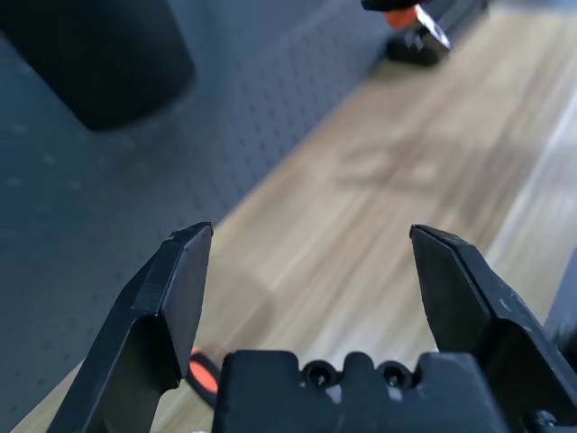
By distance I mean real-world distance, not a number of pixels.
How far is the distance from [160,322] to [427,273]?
8.0 centimetres

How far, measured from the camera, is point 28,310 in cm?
25.8

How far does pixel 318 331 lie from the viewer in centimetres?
28.3

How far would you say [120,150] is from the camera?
265mm

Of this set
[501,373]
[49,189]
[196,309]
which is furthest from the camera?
[49,189]

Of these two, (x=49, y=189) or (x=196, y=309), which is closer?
(x=196, y=309)

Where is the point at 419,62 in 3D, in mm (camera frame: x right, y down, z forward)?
(183, -215, 491)

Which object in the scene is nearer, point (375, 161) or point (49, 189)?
point (49, 189)

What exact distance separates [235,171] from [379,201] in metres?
0.148

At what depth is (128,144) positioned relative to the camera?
268 mm

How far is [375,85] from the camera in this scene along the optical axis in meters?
0.488

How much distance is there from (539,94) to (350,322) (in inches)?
14.05

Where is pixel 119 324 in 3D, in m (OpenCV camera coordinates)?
(-0.035, 0.023, 0.075)

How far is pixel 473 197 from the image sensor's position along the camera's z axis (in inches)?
13.21

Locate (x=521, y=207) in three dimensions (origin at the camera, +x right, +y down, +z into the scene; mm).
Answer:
(210, -10, 318)

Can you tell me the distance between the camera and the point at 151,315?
3.10 inches

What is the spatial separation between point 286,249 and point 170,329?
0.853 feet

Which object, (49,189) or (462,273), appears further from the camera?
(49,189)

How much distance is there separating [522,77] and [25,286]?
0.559 m

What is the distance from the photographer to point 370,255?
318 millimetres

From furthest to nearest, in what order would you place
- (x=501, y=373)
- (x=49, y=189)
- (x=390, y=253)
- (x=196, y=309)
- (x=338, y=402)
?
(x=390, y=253), (x=49, y=189), (x=196, y=309), (x=501, y=373), (x=338, y=402)

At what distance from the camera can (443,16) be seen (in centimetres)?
50.8

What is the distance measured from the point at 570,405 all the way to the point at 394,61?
0.534m
